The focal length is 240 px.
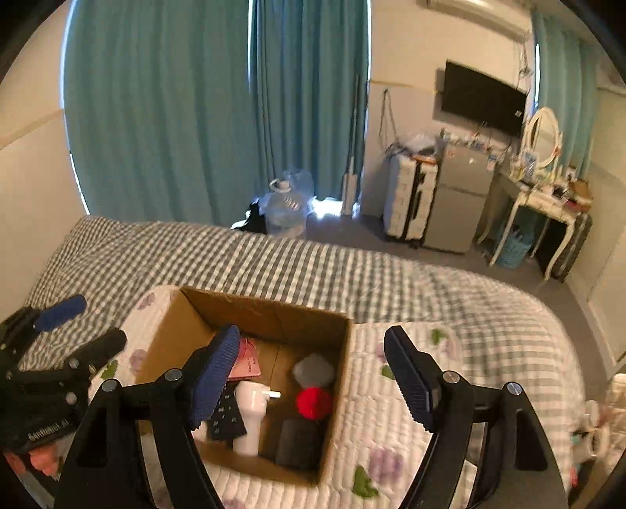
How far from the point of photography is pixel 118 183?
78.5 cm

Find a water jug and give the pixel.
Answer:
(285, 207)

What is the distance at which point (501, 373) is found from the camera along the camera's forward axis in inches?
7.78

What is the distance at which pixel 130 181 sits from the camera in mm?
850

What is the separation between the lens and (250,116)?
1.678 metres

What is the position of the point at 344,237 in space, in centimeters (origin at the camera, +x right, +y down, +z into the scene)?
(24.5, -20.2, 187.0)

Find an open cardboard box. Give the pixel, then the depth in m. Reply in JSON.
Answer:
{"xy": [273, 309], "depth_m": 0.269}

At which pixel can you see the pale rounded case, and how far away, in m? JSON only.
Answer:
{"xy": [315, 368], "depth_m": 0.293}

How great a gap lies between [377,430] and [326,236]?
1715 millimetres

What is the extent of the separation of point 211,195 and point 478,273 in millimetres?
1961

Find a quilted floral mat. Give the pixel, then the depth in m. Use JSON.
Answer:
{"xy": [395, 430], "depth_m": 0.217}

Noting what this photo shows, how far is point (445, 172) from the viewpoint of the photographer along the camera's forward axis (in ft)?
4.299

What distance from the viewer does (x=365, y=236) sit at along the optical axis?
1863 mm

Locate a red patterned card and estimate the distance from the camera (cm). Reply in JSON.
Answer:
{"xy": [246, 358], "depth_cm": 29.5}

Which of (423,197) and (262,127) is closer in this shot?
(423,197)

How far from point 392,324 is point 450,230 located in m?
1.517

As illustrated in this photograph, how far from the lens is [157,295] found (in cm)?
37.9

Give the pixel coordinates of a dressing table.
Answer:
[547, 198]

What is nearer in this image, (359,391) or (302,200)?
(359,391)

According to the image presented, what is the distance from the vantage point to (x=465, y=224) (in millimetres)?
1470

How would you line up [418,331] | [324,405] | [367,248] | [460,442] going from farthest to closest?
[367,248], [418,331], [324,405], [460,442]

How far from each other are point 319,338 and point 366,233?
5.472 feet

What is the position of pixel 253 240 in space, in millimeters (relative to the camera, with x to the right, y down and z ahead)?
(-128, -49, 512)
